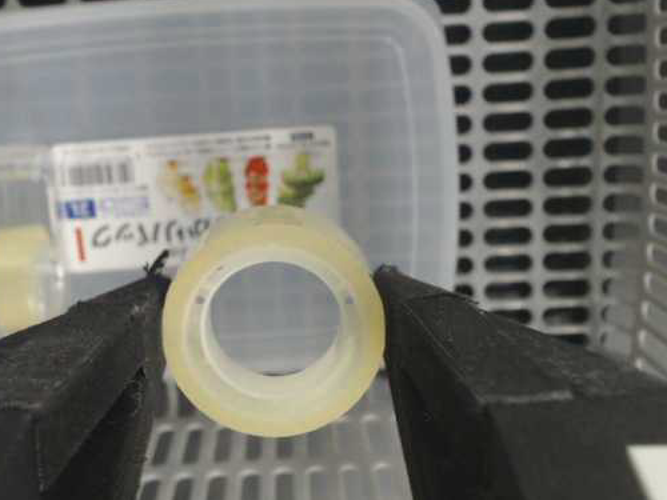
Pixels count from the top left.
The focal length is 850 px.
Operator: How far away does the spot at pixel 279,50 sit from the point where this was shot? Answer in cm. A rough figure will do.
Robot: 33
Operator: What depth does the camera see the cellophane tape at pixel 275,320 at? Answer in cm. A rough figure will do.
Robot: 36
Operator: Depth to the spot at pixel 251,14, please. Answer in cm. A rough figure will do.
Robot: 33
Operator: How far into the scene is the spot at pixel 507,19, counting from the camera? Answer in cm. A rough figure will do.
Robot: 41
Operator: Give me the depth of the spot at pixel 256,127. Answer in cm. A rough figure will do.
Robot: 33
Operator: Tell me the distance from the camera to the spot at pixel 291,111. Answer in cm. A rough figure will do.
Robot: 33
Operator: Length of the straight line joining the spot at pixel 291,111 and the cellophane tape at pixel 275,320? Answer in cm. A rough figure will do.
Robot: 9
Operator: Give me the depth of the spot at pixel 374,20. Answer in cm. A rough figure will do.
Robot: 33
